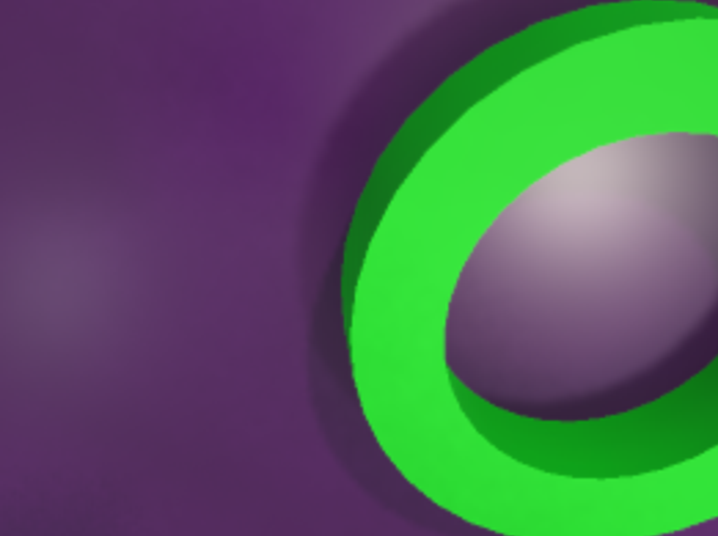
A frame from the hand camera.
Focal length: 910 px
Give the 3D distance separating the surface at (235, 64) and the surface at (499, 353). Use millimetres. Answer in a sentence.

Measured point to point, the surface at (235, 64) and the surface at (499, 353) are 88 mm apart.

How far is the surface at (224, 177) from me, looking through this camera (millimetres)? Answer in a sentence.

The surface at (224, 177) appears at a camera distance of 193 mm.

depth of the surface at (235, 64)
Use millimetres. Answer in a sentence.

The camera is separated from the surface at (235, 64) by 185 mm.

